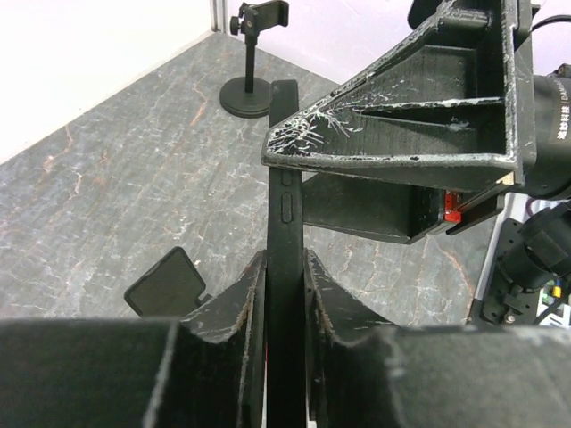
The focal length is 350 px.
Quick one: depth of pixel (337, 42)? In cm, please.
72.8
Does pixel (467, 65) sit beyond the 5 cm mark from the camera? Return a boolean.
True
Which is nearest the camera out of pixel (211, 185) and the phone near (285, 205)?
phone near (285, 205)
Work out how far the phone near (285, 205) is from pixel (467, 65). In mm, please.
86
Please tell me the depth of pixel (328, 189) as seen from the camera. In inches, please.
8.1
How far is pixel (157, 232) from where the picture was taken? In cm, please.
49.4
